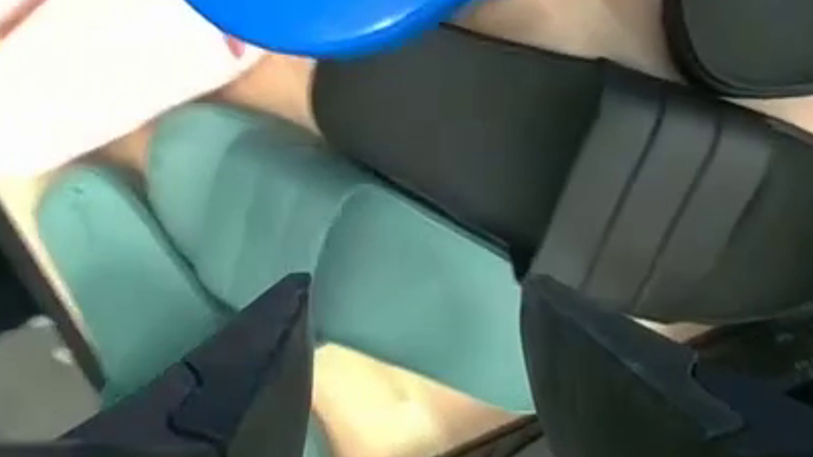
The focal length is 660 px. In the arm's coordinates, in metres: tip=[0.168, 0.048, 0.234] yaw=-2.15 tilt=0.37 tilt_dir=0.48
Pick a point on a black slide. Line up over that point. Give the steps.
Black slide: pixel (597, 172)
Going straight down, the gripper lands at: (541, 144)
Error right in the picture ≈ 0.026 m
Error up in the picture ≈ -0.006 m
Picture right, in the arm's axes = (cos(yaw), sin(yaw)) = (cos(-2.15), sin(-2.15)) = (-0.547, -0.837)
Picture up, in the arm's axes = (-sin(yaw), cos(yaw)) = (0.837, -0.547)
Move = error right × picture right + error up × picture up = 0.026 × (-0.547, -0.837) + (-0.006) × (0.837, -0.547) = (-0.019, -0.018) m
Target = tip + move = (0.168, 0.048) + (-0.019, -0.018) = (0.149, 0.030) m
Length of the move = √((-0.019)² + (-0.018)²) = 0.026 m
Already lined up (within 0.02 m)? 0.026 ≥ 0.02, so no
